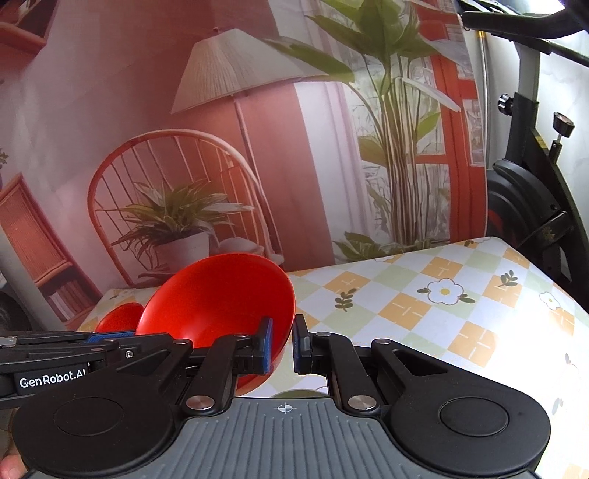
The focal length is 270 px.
Q1. Is the spot at pixel (293, 251) further away from the camera than the spot at pixel (354, 52)? Yes or no?
A1. Yes.

Q2. Please give distance of the spot at pixel (354, 52) from the spot at pixel (366, 209).
A2. About 32.7 cm.

Q3. Camera distance of the spot at pixel (120, 327)?
A3. About 45.5 cm.

Q4. Range to the spot at pixel (282, 404)?
A4. About 5.8 cm.

Q5. Find the difference in distance from the camera, the spot at pixel (195, 84) versus the spot at pixel (72, 353).
A5. About 31.7 cm.

Q6. Compute the norm of the vector from the spot at pixel (195, 84) to the spot at pixel (72, 353).
A6. About 47.6 cm.

